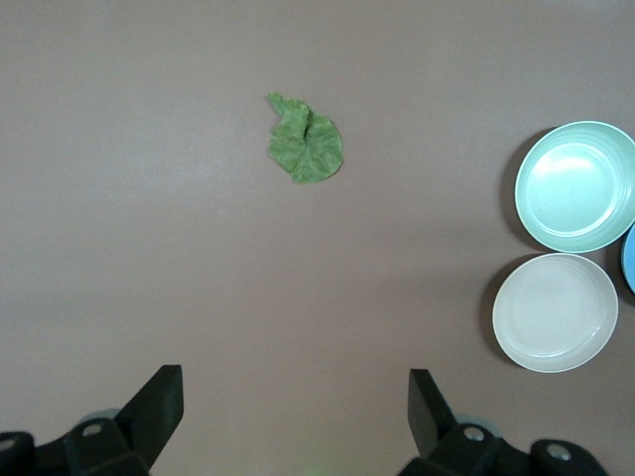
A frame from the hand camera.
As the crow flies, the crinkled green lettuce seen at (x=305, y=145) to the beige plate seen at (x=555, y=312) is 48.6 cm.
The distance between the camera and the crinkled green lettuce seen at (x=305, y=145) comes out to 58.8 cm.
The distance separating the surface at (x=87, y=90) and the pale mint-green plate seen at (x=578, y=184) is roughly 77.4 cm.
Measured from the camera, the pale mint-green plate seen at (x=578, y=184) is 59.2 cm away.
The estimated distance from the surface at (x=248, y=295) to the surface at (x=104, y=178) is 29.5 cm.
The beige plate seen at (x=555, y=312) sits 62.3 cm from the camera.
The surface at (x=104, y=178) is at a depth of 60.7 cm.
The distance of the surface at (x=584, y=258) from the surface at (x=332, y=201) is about 40.4 cm.
